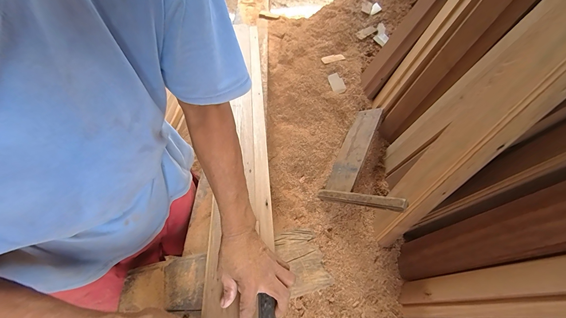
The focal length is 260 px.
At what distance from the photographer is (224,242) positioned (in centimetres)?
40.5

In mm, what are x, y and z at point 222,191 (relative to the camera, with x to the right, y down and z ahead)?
(-94, 52, 410)

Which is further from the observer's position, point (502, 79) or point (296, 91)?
point (296, 91)

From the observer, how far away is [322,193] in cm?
87.3

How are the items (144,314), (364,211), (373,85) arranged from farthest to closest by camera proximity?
(373,85) → (364,211) → (144,314)

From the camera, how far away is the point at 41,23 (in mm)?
175

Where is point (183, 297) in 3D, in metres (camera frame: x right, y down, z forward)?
(-0.182, 0.254, 0.480)

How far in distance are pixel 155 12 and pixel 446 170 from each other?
60.1 cm

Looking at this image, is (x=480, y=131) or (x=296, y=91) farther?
(x=296, y=91)

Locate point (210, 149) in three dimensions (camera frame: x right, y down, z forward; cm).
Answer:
(-11.3, -1.6, 41.0)

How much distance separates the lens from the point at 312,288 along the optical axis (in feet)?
1.61

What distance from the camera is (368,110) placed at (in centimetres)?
99.7

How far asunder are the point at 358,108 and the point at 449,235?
1.821ft

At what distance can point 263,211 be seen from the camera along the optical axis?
21.73 inches

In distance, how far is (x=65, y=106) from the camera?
21.4 cm

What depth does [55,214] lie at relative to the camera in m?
0.27

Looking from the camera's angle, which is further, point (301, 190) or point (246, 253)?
point (301, 190)

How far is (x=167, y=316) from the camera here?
1.189 feet

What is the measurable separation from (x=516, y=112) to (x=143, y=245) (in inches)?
28.47

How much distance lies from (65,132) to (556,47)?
630mm

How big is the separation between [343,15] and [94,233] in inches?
49.02

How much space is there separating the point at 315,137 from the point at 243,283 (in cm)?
67.5

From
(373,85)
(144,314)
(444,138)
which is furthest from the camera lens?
(373,85)
